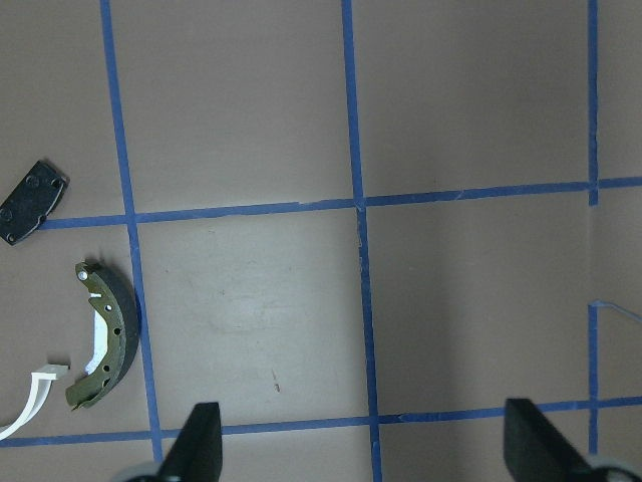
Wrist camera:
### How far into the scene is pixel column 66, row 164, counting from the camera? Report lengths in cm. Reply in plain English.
From where the picture was taken, pixel column 66, row 164 is about 47.9cm away.

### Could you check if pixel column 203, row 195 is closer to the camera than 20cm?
No.

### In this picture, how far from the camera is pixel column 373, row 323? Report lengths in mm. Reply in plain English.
From where the picture was taken, pixel column 373, row 323 is about 497mm away.

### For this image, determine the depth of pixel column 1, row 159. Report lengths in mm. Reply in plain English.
Relative to the camera, pixel column 1, row 159 sits at a depth of 478mm.

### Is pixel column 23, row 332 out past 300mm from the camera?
Yes.

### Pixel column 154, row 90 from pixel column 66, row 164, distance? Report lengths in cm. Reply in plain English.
Taking depth into account, pixel column 154, row 90 and pixel column 66, row 164 are 11.9cm apart.

